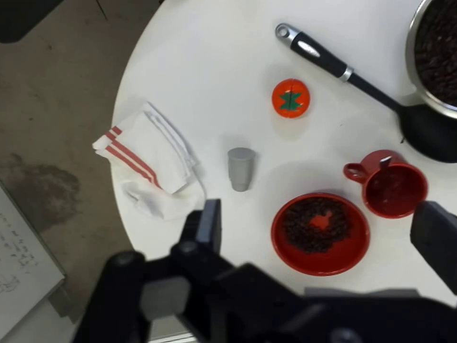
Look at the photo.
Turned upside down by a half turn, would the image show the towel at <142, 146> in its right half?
yes

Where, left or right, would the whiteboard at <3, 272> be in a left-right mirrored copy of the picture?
right

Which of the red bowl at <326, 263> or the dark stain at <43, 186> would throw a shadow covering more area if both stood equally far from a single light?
the dark stain

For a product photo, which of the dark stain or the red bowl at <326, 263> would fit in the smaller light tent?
the red bowl

